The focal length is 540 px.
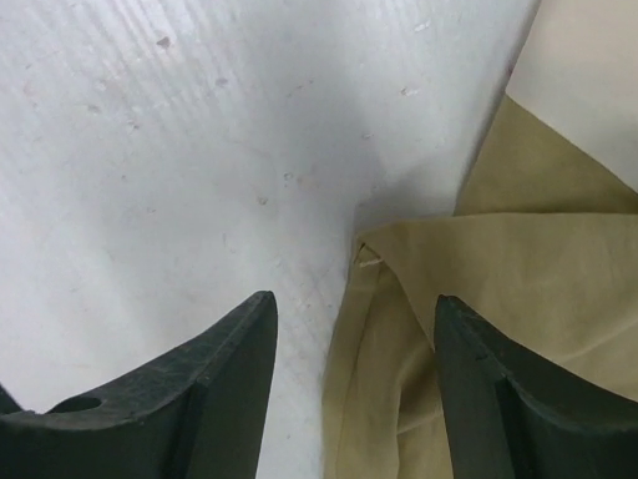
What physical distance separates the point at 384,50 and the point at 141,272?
101mm

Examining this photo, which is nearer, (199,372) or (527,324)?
(199,372)

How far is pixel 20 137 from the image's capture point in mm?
156

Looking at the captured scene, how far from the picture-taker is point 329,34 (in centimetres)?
14.5

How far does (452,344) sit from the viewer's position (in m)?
0.115

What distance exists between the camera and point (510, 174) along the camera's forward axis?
0.160 meters

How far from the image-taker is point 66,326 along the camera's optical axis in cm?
18.5

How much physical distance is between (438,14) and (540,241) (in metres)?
0.072

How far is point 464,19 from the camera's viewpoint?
0.472ft

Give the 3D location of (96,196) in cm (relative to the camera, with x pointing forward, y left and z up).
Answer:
(16.5, 6.5, 1.3)

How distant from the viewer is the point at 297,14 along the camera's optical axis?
143 mm

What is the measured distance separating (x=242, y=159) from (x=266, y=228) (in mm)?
23

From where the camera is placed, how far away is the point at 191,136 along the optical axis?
157 mm

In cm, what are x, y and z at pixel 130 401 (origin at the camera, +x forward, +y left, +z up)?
(7.6, 2.6, -2.2)

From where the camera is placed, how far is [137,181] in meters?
0.163

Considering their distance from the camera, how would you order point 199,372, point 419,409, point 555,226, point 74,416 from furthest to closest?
point 419,409, point 555,226, point 199,372, point 74,416

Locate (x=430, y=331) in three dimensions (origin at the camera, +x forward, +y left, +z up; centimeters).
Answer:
(16.8, -3.5, -2.9)

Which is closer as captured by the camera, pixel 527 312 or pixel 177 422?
pixel 177 422

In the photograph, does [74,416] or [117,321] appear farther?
[117,321]

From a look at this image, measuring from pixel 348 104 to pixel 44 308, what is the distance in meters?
0.117

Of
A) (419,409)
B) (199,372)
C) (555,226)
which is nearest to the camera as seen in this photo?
(199,372)
